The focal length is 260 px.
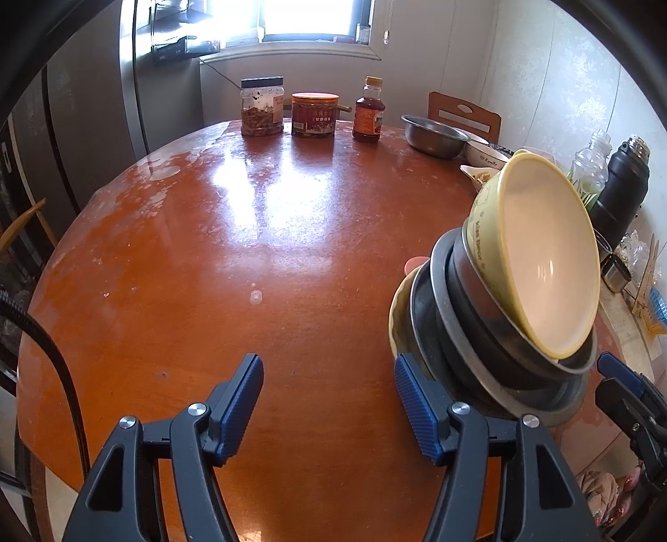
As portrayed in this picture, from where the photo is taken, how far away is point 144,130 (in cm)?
59.1

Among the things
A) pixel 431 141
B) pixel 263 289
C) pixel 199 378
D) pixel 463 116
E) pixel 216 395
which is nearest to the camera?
pixel 216 395

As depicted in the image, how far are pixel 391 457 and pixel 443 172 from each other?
1.554ft

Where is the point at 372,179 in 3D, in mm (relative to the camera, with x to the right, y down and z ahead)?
(62, -166, 353)

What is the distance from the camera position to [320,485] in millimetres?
118

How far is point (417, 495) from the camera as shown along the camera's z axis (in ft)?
0.372

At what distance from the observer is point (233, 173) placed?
0.341 m

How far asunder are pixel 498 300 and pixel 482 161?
0.490m

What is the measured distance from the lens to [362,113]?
0.432 metres

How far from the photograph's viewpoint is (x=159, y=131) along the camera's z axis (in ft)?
2.267

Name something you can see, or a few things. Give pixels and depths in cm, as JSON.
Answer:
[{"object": "sauce bottle", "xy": [369, 113], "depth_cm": 42.8}, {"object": "steel basin", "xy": [433, 136], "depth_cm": 43.4}]

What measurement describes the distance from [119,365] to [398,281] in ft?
0.819

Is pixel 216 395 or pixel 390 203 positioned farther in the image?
pixel 390 203

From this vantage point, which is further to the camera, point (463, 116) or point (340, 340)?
point (463, 116)

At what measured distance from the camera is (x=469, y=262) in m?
0.106

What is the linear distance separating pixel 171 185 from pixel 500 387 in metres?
0.447

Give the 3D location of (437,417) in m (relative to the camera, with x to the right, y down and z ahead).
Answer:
(0.034, 0.040, 0.070)

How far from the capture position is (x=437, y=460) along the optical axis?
0.197 feet
